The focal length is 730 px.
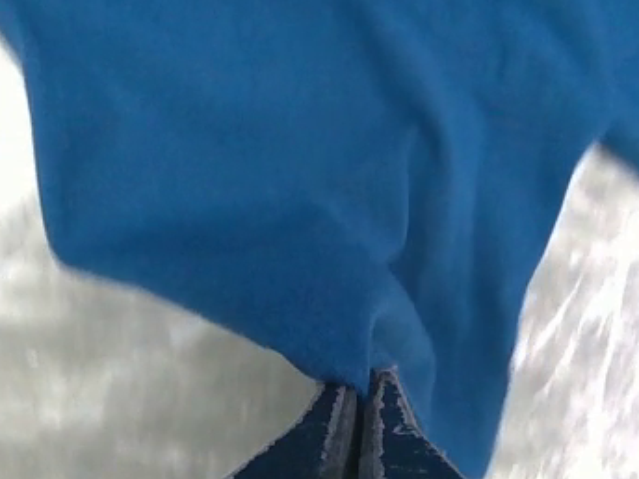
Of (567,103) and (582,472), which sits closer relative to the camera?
(567,103)

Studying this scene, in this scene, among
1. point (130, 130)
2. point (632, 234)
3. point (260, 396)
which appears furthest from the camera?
point (632, 234)

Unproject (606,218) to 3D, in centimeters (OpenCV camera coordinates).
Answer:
(10.8, -0.8, 26.6)

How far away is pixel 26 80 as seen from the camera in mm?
196

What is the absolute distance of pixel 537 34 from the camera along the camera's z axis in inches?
9.52

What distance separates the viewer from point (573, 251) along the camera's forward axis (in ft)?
0.863

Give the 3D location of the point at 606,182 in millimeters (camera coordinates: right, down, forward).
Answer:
(107, -21, 264)

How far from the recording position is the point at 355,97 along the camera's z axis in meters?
0.226

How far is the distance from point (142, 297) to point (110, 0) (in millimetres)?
81

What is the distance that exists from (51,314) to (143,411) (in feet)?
0.129

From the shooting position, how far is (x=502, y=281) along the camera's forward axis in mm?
247

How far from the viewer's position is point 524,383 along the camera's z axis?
0.867 ft

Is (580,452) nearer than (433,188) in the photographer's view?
No

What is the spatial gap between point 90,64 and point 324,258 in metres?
0.082

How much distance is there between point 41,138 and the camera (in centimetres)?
19.9

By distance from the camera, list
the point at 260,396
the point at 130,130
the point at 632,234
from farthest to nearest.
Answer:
the point at 632,234 > the point at 260,396 > the point at 130,130

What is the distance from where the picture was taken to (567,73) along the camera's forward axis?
0.803 ft

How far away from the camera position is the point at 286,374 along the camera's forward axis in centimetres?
23.4

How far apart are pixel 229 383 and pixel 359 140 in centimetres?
8.6

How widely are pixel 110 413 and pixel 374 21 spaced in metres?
0.141

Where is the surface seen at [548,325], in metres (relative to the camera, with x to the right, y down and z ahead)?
(0.086, 0.032, 0.264)

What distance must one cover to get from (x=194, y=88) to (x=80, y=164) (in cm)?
3.7

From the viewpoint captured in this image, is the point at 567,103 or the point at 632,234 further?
the point at 632,234
